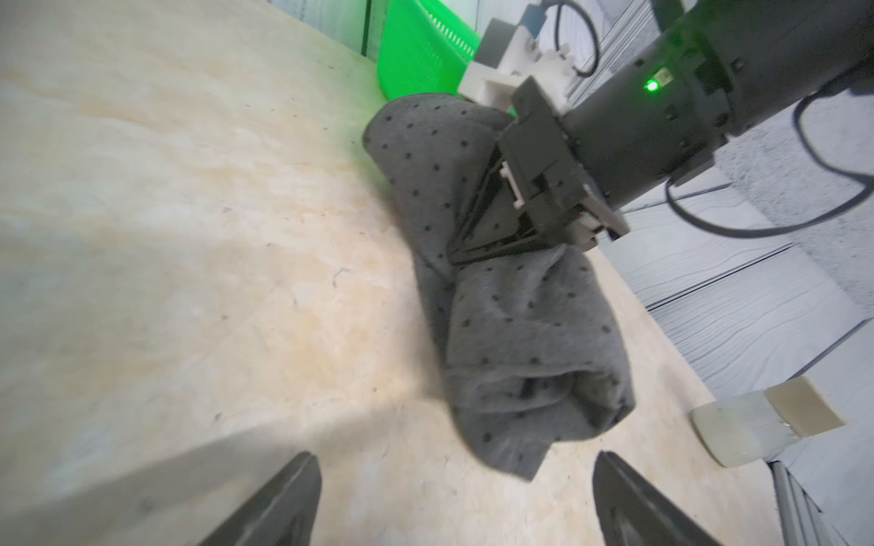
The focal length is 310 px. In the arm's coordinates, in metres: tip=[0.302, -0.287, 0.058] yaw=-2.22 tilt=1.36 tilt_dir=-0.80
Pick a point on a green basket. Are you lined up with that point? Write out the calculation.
Green basket: at (429, 44)
Where the gripper would land if it went straight down: (377, 495)
Error right in the picture ≈ -0.050 m (as if seen from straight overhead; perspective puts the point's pixel right of the landing spot)
Error up in the picture ≈ 0.294 m
Picture right, in the arm's axes = (cos(yaw), sin(yaw)) = (cos(-2.22), sin(-2.22)) = (-0.605, -0.797)
Picture up, in the arm's axes = (-sin(yaw), cos(yaw)) = (0.797, -0.605)
Move = error right × picture right + error up × picture up = -0.050 × (-0.605, -0.797) + 0.294 × (0.797, -0.605) = (0.265, -0.138) m
Goal = tip + move = (0.302, -0.287) + (0.265, -0.138) = (0.567, -0.425) m
Length of the move = √(0.265² + (-0.138)²) = 0.299 m
Lined up (within 0.02 m)? 0.299 ≥ 0.02, so no
